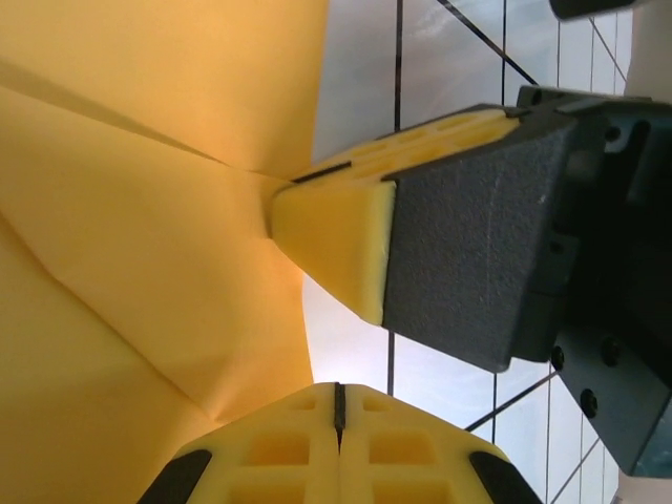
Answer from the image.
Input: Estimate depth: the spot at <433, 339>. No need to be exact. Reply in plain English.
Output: In this image, the depth of the spot at <433, 339> is roughly 4 in.
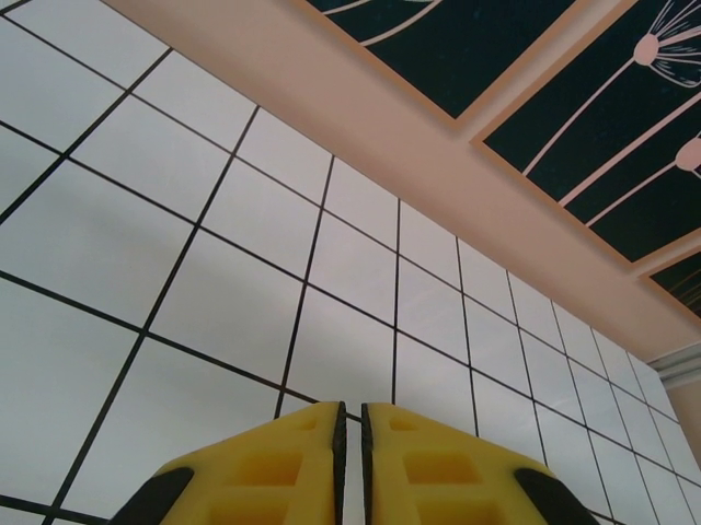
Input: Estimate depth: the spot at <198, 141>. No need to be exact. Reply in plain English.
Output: In this image, the depth of the spot at <198, 141> is roughly 15 in.
